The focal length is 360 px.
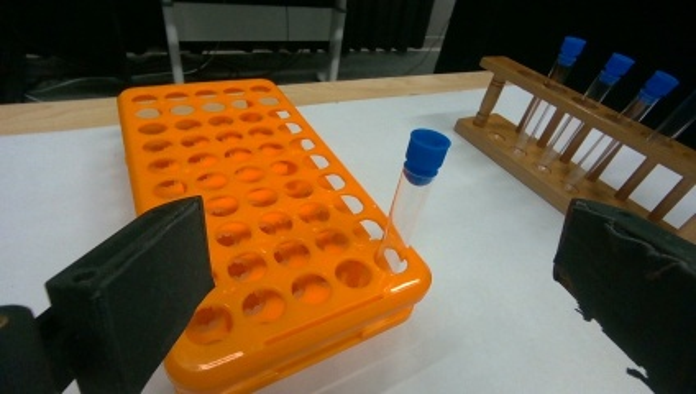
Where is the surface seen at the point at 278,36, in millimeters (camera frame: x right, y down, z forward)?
(-328, -755, 1669)

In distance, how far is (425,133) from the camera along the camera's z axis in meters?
0.15

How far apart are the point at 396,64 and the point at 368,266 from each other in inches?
94.82

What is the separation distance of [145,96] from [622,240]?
304 millimetres

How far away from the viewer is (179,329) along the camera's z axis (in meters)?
0.07

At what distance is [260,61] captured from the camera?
2.04 meters

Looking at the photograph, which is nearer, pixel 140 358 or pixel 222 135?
pixel 140 358

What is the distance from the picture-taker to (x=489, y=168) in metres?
0.36

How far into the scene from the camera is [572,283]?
8.0cm

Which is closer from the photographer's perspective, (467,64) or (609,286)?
(609,286)

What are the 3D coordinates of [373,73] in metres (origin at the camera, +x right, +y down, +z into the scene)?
(0.157, -0.771, 2.205)

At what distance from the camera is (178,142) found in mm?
232

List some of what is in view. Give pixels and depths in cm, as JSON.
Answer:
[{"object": "wooden rack", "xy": [588, 107], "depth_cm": 29.8}, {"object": "orange tube rack", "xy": [247, 214], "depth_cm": 19.1}]

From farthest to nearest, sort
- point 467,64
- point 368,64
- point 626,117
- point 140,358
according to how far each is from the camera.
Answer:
point 368,64, point 467,64, point 626,117, point 140,358

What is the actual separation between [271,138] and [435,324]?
163 millimetres

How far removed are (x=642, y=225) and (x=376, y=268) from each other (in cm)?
11.9

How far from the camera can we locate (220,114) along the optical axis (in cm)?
26.6

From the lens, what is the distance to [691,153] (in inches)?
10.12
